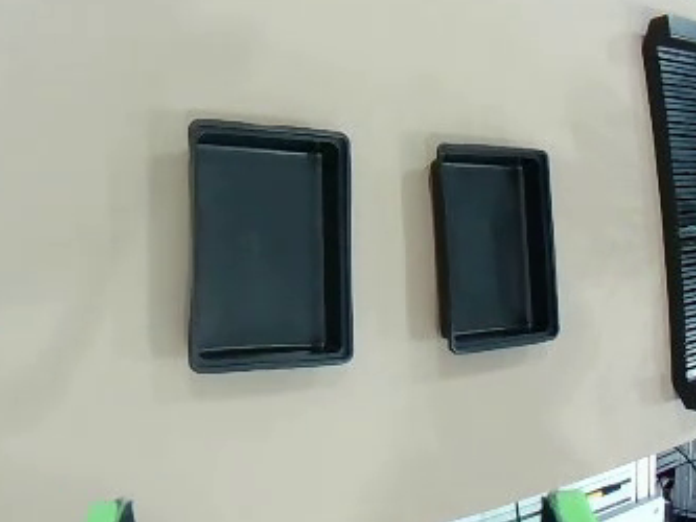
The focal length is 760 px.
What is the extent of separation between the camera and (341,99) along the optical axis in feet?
2.123

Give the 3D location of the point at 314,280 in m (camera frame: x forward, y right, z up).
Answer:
(0.628, -0.028, -0.016)

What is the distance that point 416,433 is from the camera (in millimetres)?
675

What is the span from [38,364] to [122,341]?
0.218 feet

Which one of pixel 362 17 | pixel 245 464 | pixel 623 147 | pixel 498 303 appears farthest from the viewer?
pixel 623 147

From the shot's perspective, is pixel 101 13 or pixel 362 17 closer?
pixel 101 13

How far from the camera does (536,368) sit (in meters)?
0.749

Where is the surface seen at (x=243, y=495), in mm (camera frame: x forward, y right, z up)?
(590, -85, -192)

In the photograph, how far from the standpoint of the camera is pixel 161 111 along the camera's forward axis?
568 mm

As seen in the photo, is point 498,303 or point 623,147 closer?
point 498,303

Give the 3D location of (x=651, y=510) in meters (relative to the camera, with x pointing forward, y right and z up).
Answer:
(1.024, 0.456, -0.372)

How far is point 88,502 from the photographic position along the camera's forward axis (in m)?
0.528

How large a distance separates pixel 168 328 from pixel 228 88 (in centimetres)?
19.9

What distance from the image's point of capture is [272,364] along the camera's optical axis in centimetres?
57.6

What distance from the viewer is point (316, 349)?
0.617 metres

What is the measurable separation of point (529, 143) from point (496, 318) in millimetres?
185

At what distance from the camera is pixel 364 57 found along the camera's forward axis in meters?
0.661

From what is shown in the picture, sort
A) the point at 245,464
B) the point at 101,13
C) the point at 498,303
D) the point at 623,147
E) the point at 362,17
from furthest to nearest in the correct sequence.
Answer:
1. the point at 623,147
2. the point at 498,303
3. the point at 362,17
4. the point at 245,464
5. the point at 101,13

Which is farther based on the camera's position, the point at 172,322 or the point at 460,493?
the point at 460,493

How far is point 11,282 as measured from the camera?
0.508 meters

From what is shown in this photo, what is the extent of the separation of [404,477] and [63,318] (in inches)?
13.19

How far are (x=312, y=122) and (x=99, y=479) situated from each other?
340 millimetres

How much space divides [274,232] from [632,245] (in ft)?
1.468
